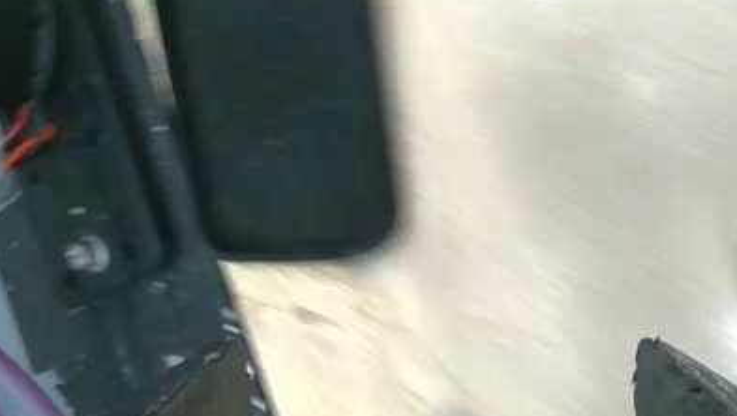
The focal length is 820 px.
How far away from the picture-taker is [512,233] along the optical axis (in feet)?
0.638

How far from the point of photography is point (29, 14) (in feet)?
0.895

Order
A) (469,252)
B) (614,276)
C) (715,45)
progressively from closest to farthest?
(715,45) < (614,276) < (469,252)

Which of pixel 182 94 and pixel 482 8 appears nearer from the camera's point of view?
pixel 482 8

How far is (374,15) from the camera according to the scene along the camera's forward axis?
211 millimetres

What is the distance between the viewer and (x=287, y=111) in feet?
0.764

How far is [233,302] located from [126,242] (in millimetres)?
45

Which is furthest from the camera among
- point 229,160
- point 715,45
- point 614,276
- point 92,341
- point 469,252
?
point 92,341

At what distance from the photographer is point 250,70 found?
0.240m

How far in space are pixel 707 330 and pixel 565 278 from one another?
0.035 metres

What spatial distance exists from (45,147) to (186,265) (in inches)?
2.89

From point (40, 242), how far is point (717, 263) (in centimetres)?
24.7

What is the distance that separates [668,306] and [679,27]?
0.193ft

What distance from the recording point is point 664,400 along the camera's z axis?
12.3cm

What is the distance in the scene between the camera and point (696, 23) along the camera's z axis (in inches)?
6.28

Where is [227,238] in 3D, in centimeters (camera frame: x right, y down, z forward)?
(-4.3, 1.0, 25.8)

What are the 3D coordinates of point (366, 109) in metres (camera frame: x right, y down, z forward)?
(0.000, -0.025, 0.214)

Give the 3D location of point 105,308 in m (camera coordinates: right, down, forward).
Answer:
(-0.094, 0.037, 0.303)

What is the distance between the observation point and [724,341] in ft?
0.540

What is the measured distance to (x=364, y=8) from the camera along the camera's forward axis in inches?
8.29

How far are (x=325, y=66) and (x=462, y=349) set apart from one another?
0.273 ft

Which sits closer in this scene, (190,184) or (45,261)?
(190,184)
